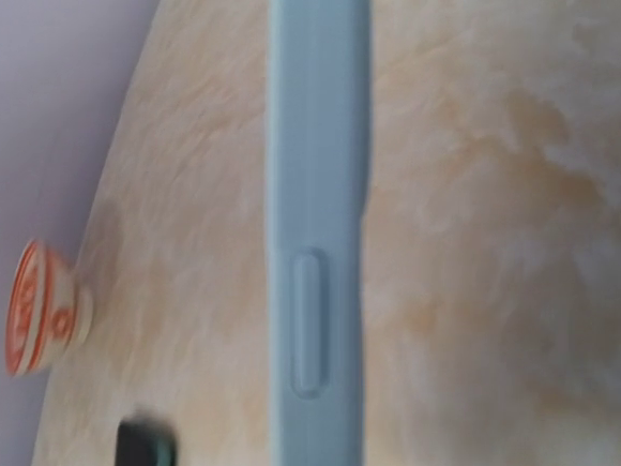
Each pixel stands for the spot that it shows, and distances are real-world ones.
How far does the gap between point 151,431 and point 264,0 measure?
272 millimetres

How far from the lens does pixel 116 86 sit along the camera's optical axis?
1.766 feet

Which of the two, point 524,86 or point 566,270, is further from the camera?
point 524,86

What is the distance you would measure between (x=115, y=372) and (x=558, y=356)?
328mm

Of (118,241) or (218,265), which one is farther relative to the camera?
(118,241)

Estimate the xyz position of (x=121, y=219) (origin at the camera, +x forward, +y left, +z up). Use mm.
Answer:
(440, 157, 12)

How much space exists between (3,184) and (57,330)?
7.42 inches

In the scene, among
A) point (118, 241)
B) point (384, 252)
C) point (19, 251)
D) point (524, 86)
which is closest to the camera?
point (524, 86)

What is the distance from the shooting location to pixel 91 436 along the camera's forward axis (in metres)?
0.397

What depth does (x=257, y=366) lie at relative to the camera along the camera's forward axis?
0.805 ft

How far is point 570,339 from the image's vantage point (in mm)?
138

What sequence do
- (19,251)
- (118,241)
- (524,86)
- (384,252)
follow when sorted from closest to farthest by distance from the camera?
(524,86), (384,252), (118,241), (19,251)

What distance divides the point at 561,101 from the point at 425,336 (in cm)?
8.7

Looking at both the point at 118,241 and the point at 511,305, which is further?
the point at 118,241

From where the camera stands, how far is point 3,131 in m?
0.487

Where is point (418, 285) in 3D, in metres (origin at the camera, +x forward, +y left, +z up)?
(0.184, -0.037, -0.018)

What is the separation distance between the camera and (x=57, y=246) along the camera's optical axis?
1.786 ft

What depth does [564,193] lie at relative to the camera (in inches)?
5.87

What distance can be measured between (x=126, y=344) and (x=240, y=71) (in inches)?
8.04

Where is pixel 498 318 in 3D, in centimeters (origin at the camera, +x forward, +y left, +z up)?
(15.7, -5.6, -2.6)

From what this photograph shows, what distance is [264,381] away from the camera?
23.8 cm

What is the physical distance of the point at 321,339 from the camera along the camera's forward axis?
0.067m

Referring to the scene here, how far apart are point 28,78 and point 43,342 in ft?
0.859
